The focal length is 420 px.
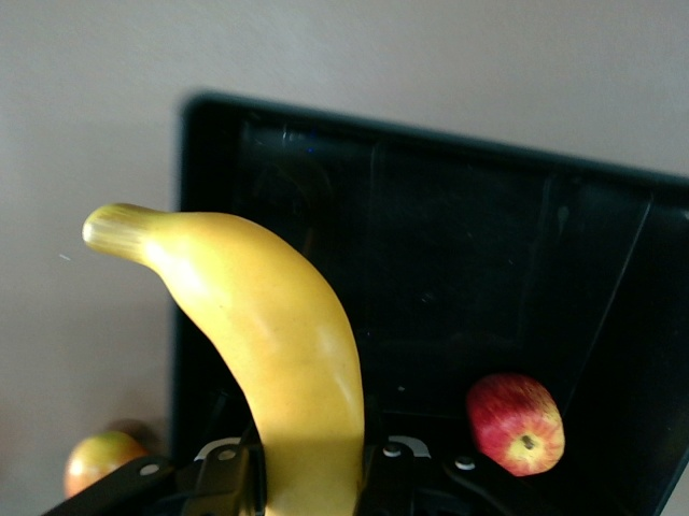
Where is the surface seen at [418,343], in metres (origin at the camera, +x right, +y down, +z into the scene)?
(0.057, 0.065, 0.337)

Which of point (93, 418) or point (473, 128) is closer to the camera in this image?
point (473, 128)

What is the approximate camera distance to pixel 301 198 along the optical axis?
0.290 metres

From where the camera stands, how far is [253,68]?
0.261m

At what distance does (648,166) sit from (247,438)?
325 mm

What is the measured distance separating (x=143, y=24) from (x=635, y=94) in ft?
1.054

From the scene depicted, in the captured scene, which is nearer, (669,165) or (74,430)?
(669,165)

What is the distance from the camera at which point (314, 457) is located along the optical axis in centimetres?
11.7

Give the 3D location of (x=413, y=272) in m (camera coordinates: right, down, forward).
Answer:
(0.050, 0.007, 0.315)

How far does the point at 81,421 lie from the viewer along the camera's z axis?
1.118 feet

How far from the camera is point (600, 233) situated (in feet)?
1.028

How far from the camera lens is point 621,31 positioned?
26.7cm

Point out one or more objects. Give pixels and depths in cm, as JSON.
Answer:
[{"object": "reddish-yellow fruit", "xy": [99, 460], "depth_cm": 31.2}]

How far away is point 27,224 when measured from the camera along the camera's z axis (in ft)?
0.933

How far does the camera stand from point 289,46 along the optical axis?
0.258 meters

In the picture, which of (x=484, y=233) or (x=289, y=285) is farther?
(x=484, y=233)

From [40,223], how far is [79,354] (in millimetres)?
105

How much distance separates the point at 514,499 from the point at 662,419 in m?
0.263
